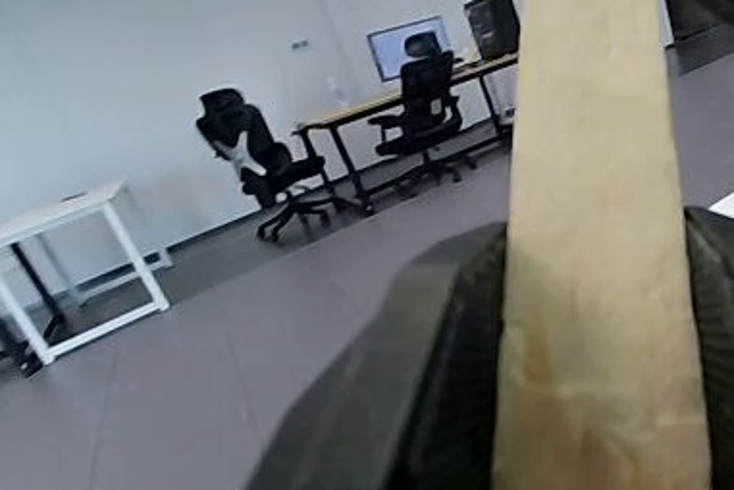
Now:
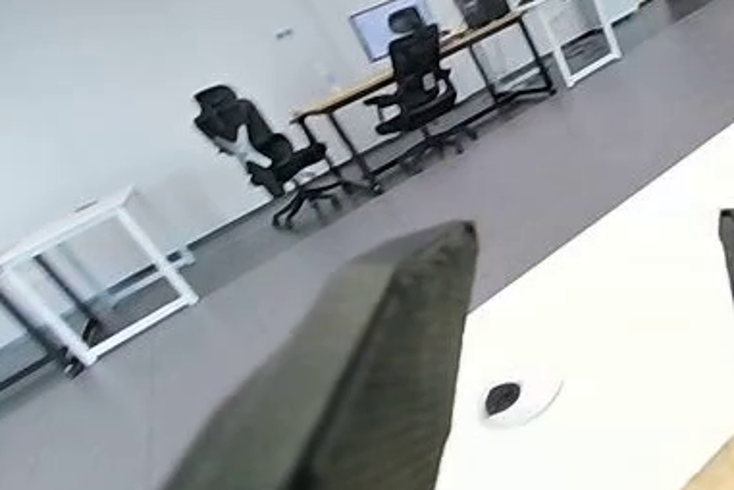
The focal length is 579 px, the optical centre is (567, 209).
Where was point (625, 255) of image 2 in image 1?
hidden
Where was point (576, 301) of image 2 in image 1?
hidden
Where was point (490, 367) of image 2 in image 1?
hidden
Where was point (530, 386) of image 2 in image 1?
hidden
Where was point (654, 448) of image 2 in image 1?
out of view
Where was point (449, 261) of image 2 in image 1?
on the gripper
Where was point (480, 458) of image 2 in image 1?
out of view
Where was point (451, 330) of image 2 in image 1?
on the gripper
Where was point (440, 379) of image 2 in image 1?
on the gripper
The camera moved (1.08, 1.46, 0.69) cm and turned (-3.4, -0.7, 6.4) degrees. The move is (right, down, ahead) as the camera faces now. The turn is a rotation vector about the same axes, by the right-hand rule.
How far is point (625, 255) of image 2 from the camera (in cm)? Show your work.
Same point in image 1: hidden, so can't triangulate
Depth by eye ≈ 49.9 cm
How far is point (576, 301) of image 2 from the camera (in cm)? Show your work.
Same point in image 1: hidden, so can't triangulate
Depth by eye ≈ 46.1 cm
